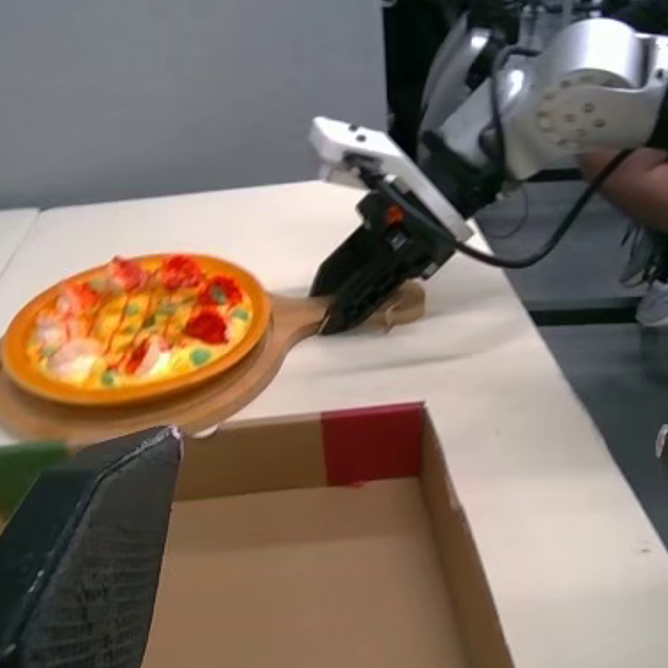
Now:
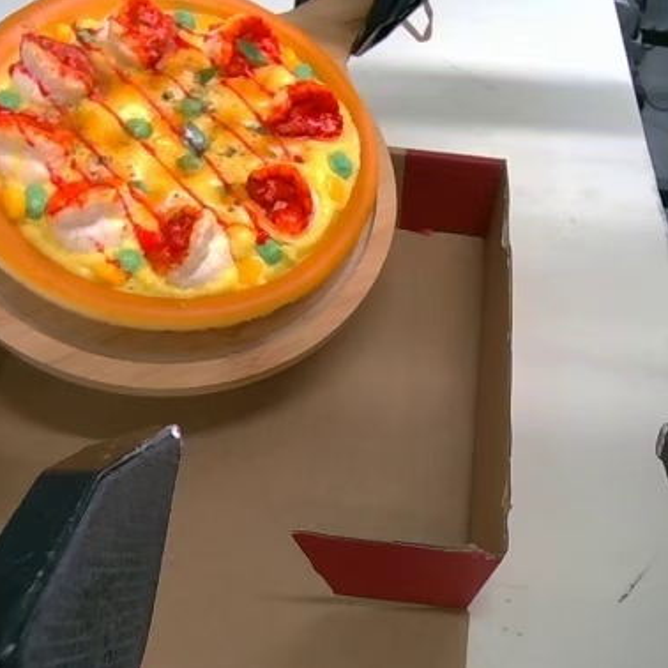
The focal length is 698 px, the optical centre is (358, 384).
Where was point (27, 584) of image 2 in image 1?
on the gripper
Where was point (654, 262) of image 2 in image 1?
[525, 444]
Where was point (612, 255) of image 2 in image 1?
[485, 448]
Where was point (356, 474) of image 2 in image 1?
out of view
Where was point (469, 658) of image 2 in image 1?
out of view
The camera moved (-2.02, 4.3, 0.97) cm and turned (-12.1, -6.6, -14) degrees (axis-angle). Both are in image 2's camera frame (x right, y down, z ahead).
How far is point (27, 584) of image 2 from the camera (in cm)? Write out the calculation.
In image 1: it moves with the camera, so can't triangulate
Depth by eye ≈ 6.1 cm
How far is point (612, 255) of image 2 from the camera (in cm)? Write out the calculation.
In image 1: (485, 448)
Lens distortion: small
Without the rotation = (485, 448) rotated by (12.1, 6.6, 14) degrees = (568, 341)
Shift in y = 341 - 255 = 86 px
Pixels from centre = 341 - 384 = -43 px
Depth = (focal length * move down - pixels from centre * move ahead) / shift = (698 * 4.3 - (-43) * 0.97) / 86 = (3001.4 - (-41.71)) / 86 = 3043.11 / 86 = 35.4 cm
